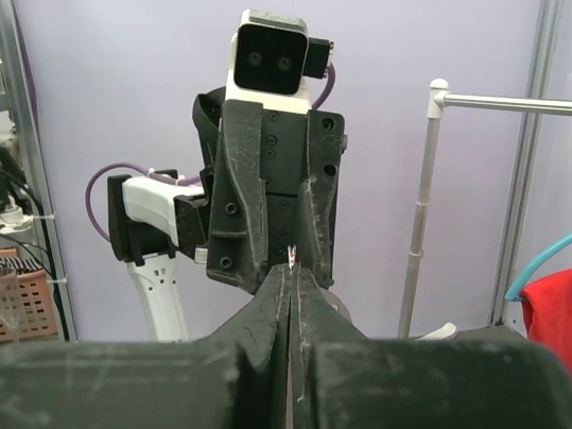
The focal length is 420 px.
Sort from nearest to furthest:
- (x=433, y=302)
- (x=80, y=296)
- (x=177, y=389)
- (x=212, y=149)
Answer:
(x=177, y=389), (x=212, y=149), (x=80, y=296), (x=433, y=302)

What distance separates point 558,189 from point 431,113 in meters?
0.39

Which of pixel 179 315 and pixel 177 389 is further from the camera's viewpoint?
pixel 179 315

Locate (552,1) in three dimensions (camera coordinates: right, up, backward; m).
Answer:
(0.534, 0.427, -0.824)

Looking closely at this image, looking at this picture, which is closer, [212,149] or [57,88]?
[212,149]

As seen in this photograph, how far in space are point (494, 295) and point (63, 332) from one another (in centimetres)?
101.8

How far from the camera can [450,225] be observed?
972 mm

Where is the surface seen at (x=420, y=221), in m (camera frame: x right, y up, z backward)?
(0.251, -0.013, -0.768)

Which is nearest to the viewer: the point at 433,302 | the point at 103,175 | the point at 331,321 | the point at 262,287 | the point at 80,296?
the point at 331,321

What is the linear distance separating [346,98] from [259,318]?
804mm

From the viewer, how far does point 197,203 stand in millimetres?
376

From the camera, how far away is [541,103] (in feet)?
1.79

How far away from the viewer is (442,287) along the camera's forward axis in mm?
1016

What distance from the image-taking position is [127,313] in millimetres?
894

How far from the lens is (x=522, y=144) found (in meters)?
0.93

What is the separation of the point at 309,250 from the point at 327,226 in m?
0.02

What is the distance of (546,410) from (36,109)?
0.87m

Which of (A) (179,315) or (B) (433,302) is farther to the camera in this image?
(B) (433,302)

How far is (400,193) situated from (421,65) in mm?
271

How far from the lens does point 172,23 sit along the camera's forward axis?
74.7cm

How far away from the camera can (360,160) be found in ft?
2.92

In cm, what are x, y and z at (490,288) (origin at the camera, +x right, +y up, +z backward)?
(52.3, -18.8, -104.1)

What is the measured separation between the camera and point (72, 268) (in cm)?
84.3
